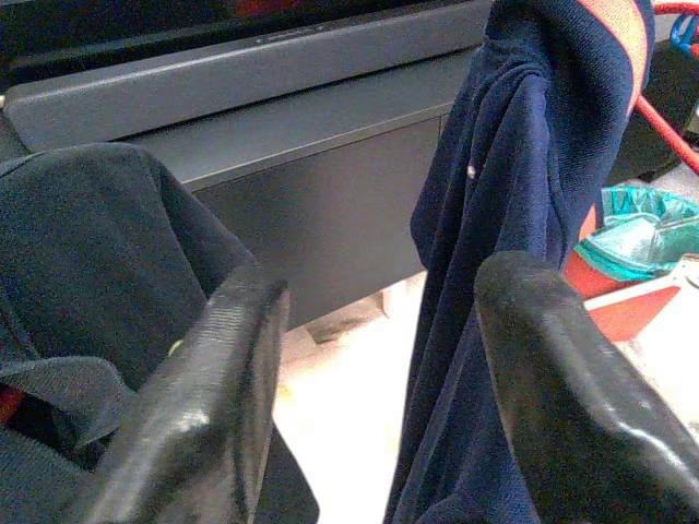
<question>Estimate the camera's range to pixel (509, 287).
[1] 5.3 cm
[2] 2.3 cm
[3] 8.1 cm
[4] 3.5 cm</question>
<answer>[3]</answer>
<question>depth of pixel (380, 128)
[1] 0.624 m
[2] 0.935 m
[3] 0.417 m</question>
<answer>[1]</answer>
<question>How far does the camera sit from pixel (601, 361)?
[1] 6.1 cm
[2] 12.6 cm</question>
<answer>[1]</answer>
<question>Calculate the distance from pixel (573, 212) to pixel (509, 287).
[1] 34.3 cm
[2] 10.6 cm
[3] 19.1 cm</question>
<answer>[2]</answer>
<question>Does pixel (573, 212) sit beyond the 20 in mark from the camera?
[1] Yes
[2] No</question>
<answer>[2]</answer>
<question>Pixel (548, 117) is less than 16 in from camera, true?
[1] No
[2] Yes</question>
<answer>[2]</answer>
